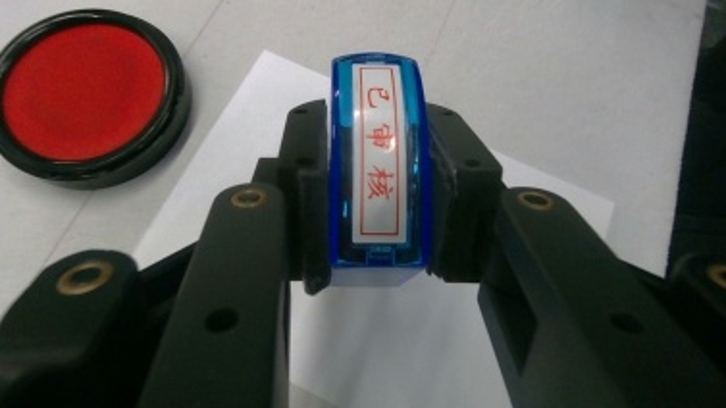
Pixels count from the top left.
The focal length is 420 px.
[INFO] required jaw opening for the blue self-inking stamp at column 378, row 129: 1.9 cm
